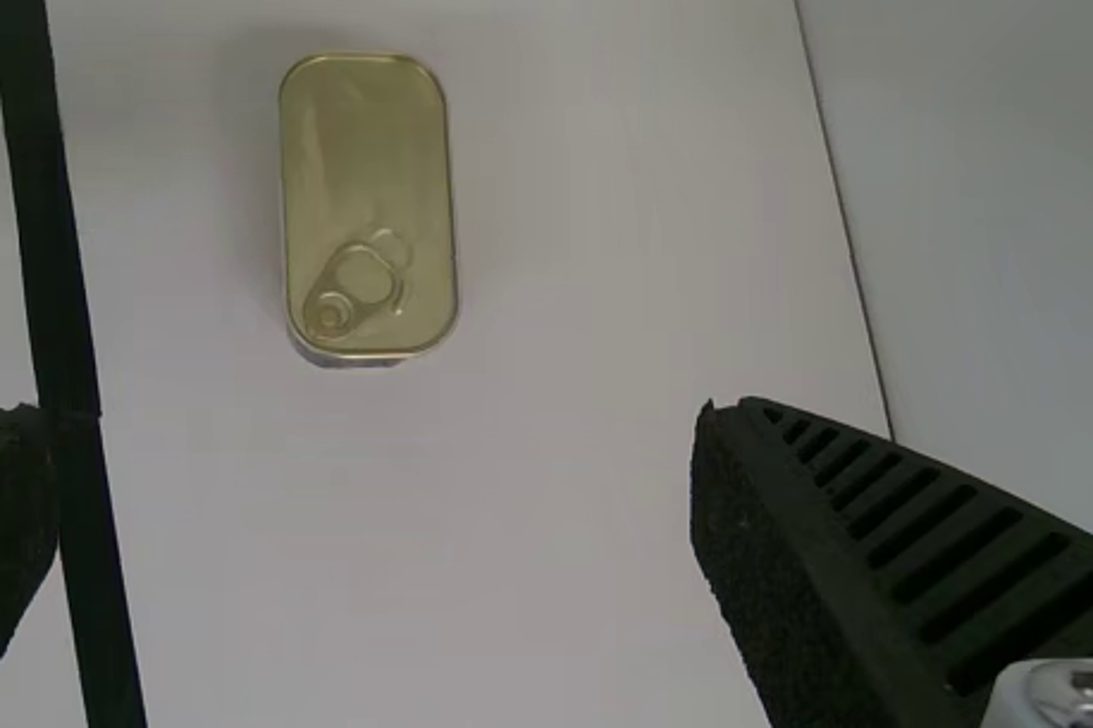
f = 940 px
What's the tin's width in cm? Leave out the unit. 5.4
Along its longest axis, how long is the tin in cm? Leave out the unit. 10.2
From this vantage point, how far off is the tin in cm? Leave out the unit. 30.2
